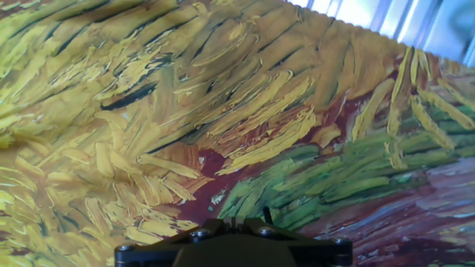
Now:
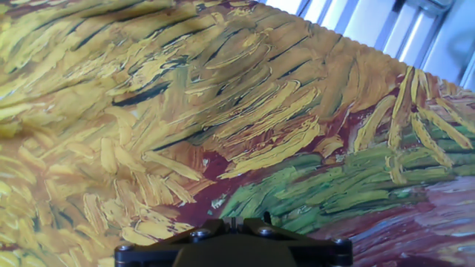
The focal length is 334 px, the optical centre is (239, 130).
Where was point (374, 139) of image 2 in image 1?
[372, 125]
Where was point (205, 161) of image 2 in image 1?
[202, 159]
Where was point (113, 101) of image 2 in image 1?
[102, 105]
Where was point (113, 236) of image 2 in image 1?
[119, 236]
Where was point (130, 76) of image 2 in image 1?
[116, 77]
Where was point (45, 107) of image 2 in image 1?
[34, 117]
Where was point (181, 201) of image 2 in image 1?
[181, 199]
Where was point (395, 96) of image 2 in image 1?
[393, 80]
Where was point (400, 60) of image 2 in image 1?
[398, 40]
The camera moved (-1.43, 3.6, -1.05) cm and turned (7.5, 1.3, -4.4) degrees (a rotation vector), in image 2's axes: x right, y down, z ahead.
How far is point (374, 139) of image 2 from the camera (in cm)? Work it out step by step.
In image 1: (372, 125)
Lens distortion: small
With the camera's turn undone = (372, 125) rotated by (-7.5, -1.3, 4.4) degrees = (363, 179)
Disparity in y = 179 - 139 = 40 px
Pixels from centre = 179 - 130 = 49 px
Depth = (focal length * move down - pixels from centre * move ahead) / disparity = (334 * 3.6 - 49 * (-1.05)) / 40 = (1202.4 - (-51.45)) / 40 = 1253.85 / 40 = 31.3 cm
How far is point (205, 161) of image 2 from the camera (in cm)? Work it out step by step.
In image 1: (202, 159)
Lens distortion: small
With the camera's turn undone = (202, 159) rotated by (-7.5, -1.3, 4.4) degrees = (190, 201)
Disparity in y = 201 - 161 = 40 px
Pixels from centre = 201 - 130 = 71 px
Depth = (focal length * move down - pixels from centre * move ahead) / disparity = (334 * 3.6 - 71 * (-1.05)) / 40 = (1202.4 - (-74.55)) / 40 = 1276.95 / 40 = 31.9 cm
